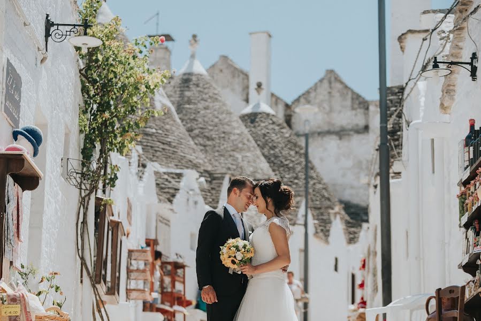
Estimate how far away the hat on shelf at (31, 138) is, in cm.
859.4
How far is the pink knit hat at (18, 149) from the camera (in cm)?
773.0
